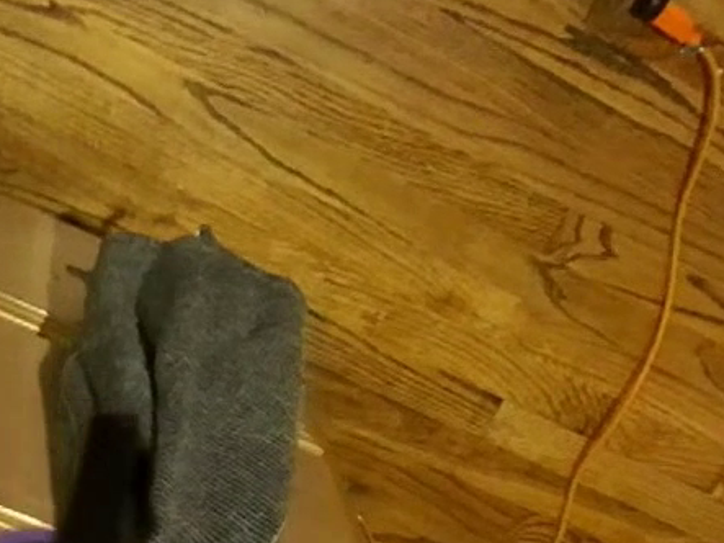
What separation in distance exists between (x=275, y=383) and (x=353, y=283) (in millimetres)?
636

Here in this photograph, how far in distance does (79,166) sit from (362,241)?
0.32 m

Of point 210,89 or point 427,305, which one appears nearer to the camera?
point 210,89

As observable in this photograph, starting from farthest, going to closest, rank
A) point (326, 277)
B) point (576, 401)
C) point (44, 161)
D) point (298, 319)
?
point (576, 401)
point (326, 277)
point (44, 161)
point (298, 319)

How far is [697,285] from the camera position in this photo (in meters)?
1.43

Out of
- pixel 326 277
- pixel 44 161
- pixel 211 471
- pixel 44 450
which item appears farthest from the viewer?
pixel 326 277

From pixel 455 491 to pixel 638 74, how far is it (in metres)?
0.52

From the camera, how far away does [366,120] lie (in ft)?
4.25

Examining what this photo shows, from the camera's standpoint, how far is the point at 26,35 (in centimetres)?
119.6

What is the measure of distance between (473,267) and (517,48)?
242mm

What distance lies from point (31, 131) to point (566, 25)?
0.57 m

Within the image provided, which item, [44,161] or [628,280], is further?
[628,280]

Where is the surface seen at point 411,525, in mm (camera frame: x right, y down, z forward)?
(59, 311, 1458)

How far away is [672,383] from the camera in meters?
1.47

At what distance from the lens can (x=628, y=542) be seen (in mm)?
1531

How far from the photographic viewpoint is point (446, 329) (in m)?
1.39

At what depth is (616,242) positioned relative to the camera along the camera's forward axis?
139.6 cm

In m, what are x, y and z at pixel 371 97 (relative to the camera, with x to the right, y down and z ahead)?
(0.008, -0.182, 1.288)

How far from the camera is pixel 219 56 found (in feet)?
4.08

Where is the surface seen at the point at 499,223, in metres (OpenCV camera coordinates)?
(0.150, -0.052, 1.361)

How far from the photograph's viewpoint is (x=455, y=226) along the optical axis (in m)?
1.35

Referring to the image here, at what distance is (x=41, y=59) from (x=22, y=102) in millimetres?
48
